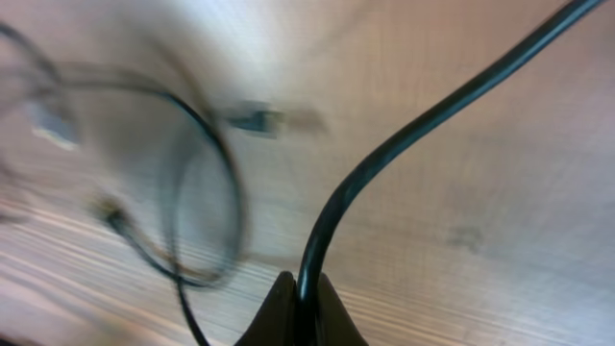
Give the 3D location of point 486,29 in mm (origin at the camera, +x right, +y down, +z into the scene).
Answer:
(90, -71, 153)

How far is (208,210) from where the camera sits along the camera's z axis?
9.36 inches

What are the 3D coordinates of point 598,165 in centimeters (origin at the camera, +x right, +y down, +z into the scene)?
(14.9, -0.3, 15.6)

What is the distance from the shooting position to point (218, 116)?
0.211m

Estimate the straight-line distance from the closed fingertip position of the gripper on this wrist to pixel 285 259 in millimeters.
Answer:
139

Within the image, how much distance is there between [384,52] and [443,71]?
1.28 inches

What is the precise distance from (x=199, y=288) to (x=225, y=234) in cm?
6.5

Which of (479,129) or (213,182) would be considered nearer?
(479,129)

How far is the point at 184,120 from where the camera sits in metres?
0.220

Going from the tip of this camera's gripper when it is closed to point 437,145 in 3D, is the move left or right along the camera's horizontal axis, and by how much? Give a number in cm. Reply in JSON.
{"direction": "right", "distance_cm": 7.6}

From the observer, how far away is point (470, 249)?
18.8 centimetres

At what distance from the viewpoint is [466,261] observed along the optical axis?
190 millimetres

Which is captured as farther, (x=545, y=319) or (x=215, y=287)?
(x=215, y=287)

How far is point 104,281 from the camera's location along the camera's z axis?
0.303 meters

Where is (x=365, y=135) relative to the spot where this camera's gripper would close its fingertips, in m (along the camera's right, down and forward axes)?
(0.037, -0.057, 0.091)

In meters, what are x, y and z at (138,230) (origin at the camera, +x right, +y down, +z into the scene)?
(-0.143, 0.050, 0.267)

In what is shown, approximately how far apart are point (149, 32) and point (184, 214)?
134 mm

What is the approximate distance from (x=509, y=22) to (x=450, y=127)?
5.6 cm

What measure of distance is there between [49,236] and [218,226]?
0.203 metres

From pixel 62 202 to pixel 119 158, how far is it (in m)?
0.093

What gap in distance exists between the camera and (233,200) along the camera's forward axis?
0.228m

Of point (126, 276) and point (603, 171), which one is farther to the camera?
point (126, 276)

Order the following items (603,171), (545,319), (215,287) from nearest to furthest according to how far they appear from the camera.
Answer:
(603,171)
(545,319)
(215,287)

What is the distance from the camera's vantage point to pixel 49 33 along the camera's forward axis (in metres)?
0.233

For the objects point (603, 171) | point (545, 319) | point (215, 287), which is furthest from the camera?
point (215, 287)

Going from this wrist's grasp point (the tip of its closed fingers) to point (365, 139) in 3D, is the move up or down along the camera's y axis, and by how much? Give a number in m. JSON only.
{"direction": "up", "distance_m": 0.054}

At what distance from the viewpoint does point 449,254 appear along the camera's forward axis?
192mm
